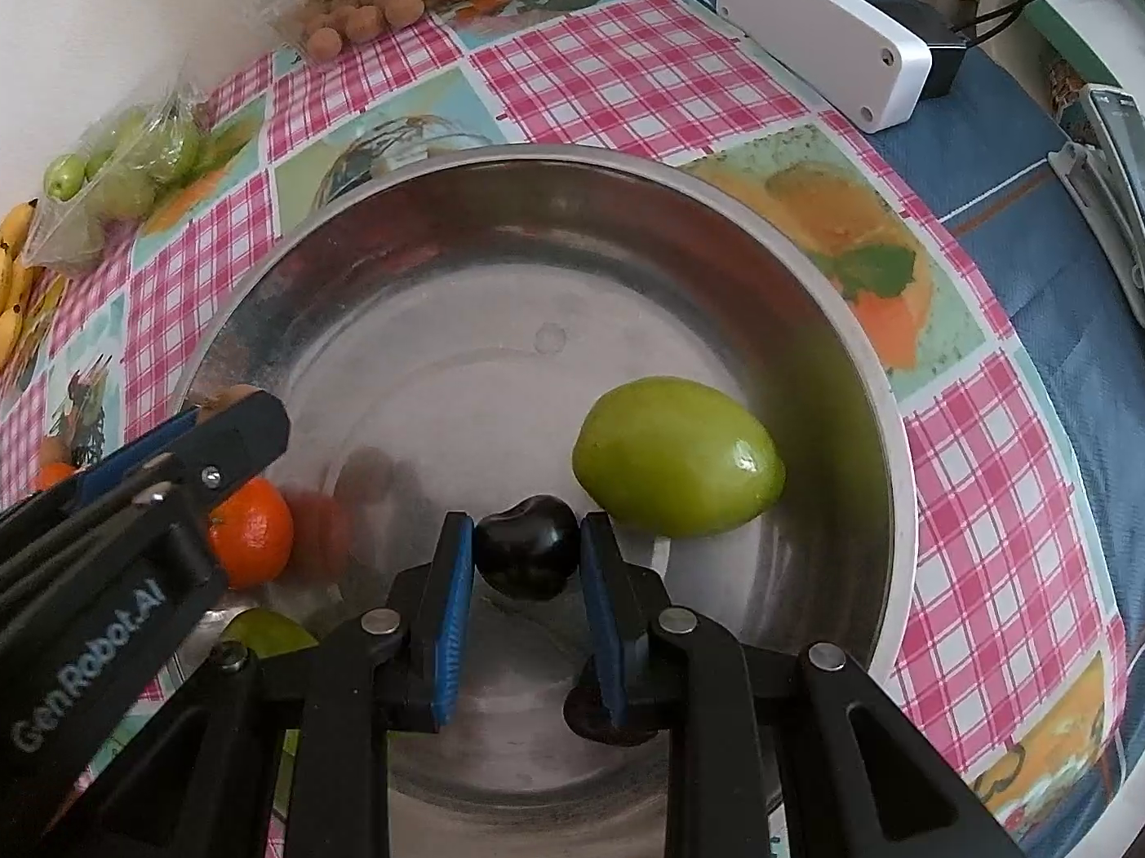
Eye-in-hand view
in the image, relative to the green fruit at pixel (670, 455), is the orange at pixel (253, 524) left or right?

left

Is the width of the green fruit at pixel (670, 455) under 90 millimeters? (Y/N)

Y

